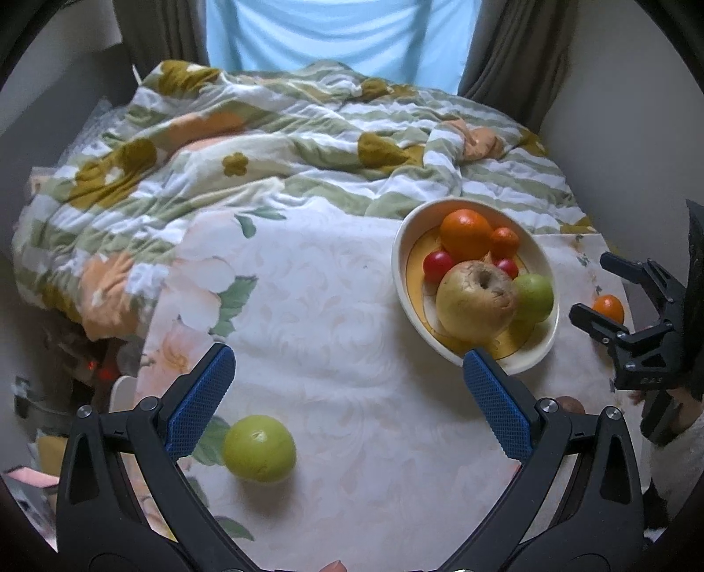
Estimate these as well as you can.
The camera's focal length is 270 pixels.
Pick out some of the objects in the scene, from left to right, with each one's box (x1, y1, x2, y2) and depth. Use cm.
1. floral striped blanket: [13, 61, 591, 339]; 56.1 cm
2. green apple: [222, 415, 297, 483]; 14.0 cm
3. white bowl: [392, 198, 560, 374]; 28.2 cm
4. small red fruit: [423, 250, 455, 283]; 24.7 cm
5. brown round fruit: [436, 260, 518, 344]; 18.8 cm
6. orange fruit: [440, 209, 493, 264]; 24.7 cm
7. orange fruit: [490, 227, 520, 260]; 26.7 cm
8. small red fruit: [495, 259, 519, 279]; 25.2 cm
9. green apple: [513, 273, 554, 323]; 21.1 cm

